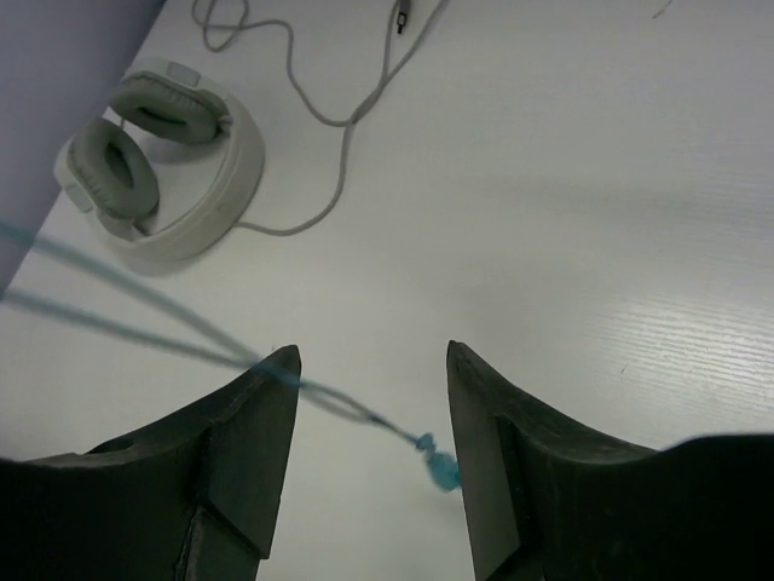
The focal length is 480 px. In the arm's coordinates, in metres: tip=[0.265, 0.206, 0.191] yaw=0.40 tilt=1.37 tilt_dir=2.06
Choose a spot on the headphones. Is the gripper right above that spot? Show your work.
Headphones: at (103, 172)
Where the gripper would land: (499, 441)
Error right in the picture ≈ -0.316 m
Error up in the picture ≈ 0.252 m
Picture right, in the arm's axes = (cos(yaw), sin(yaw)) = (cos(0.40), sin(0.40)) = (0.921, 0.389)
Picture up, in the arm's axes = (-sin(yaw), cos(yaw)) = (-0.389, 0.921)
Move = error right × picture right + error up × picture up = -0.316 × (0.921, 0.389) + 0.252 × (-0.389, 0.921) = (-0.389, 0.109) m
Goal = tip + move = (0.265, 0.206) + (-0.389, 0.109) = (-0.124, 0.315) m
Distance to move = √((-0.389)² + 0.109²) = 0.404 m
Lined up (within 0.02 m)? 0.404 ≥ 0.02, so no
